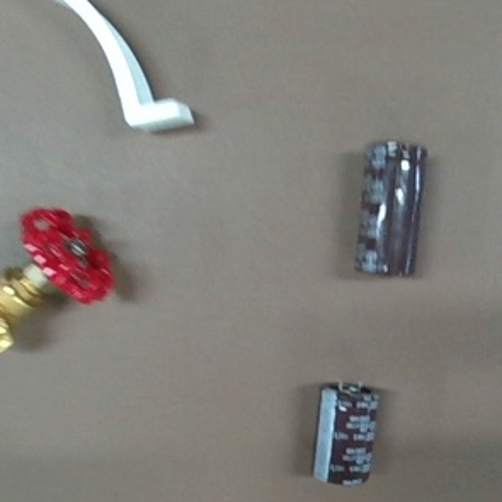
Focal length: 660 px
Query: how long the shorter capacitor in real life
Measure in cm.
Result: Around 5.0 cm
Query: how wide the shorter capacitor is? Measure in cm.
Result: Around 2.9 cm
Query: Tell me the distance from the viewpoint to the shorter capacitor. Measure in cm.
Result: Around 32.2 cm
